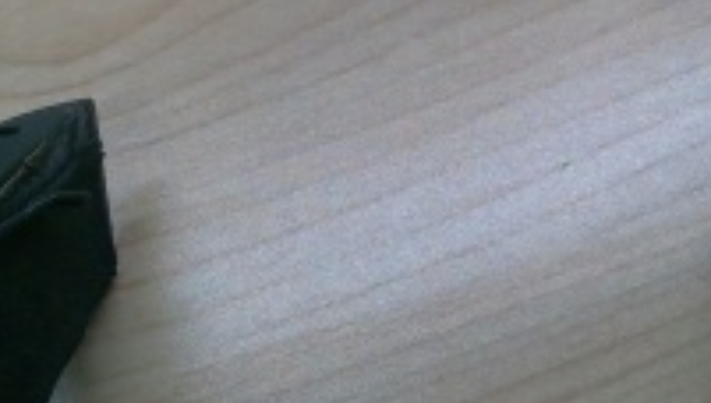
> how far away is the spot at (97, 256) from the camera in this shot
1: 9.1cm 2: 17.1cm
1
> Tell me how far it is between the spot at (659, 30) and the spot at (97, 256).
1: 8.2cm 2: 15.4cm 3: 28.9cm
1
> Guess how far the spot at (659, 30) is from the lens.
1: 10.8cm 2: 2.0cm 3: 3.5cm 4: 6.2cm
1
